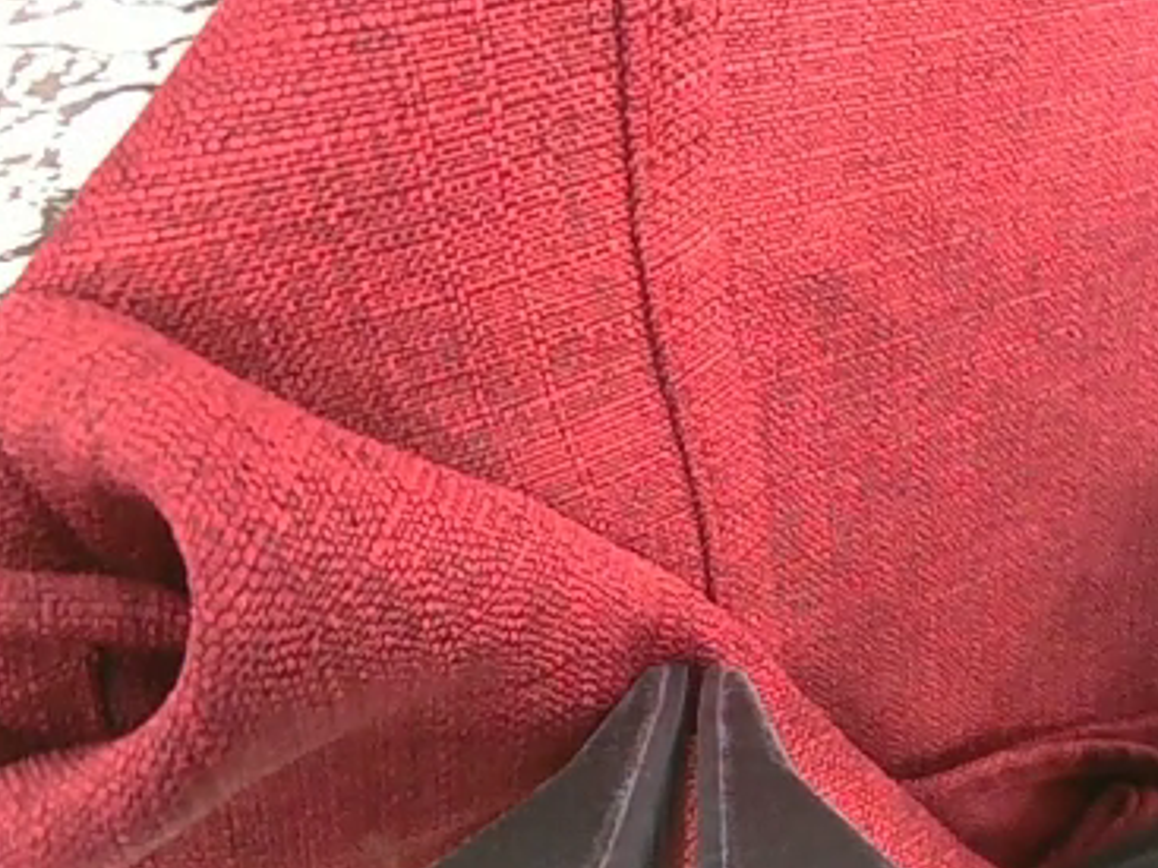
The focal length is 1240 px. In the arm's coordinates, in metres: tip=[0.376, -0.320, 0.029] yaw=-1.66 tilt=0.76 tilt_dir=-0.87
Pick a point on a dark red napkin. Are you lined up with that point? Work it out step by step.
Dark red napkin: at (821, 228)
Going straight down, the gripper lands at: (646, 664)
Gap right in the image ~ 0.027 m
Gap up in the image ~ 0.052 m
Image right, in the arm's axes = (cos(yaw), sin(yaw)) = (cos(-1.66), sin(-1.66)) = (-0.089, -0.996)
Image up, in the arm's axes = (-sin(yaw), cos(yaw)) = (0.996, -0.089)
Move = gap right * image right + gap up * image up = 0.027 * (-0.089, -0.996) + 0.052 * (0.996, -0.089) = (0.049, -0.032) m
Target = tip + move = (0.376, -0.320) + (0.049, -0.032) = (0.425, -0.352) m
Length of the move = sqrt(0.049**2 + (-0.032)**2) = 0.059 m
Lined up (within 0.02 m)? 0.059 >= 0.02, so no
